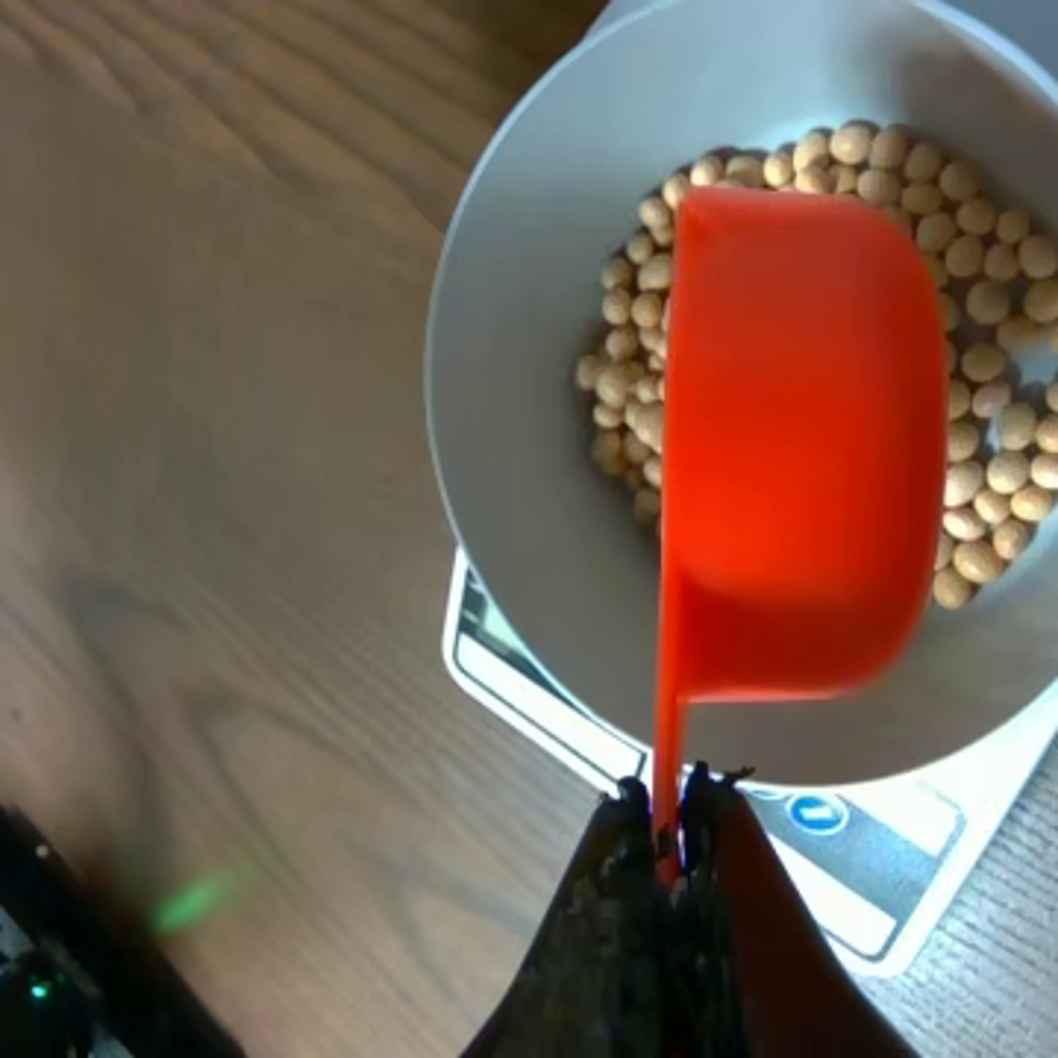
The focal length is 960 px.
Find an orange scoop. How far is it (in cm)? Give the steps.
Pixel: (806, 377)
Endpoints: (664, 507), (937, 515)
Span in pixels = sqrt((937 - 664)^2 + (515 - 507)^2) = 273 px
Real span ≈ 3.1 cm
Distance = focal length * real span / span in pixels = 960 * 3.1 / 273 = 10.9 cm
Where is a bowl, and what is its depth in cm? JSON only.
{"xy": [706, 74], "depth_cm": 15.0}
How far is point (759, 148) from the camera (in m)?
0.169
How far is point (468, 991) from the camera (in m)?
0.333
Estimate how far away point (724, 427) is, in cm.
10.0
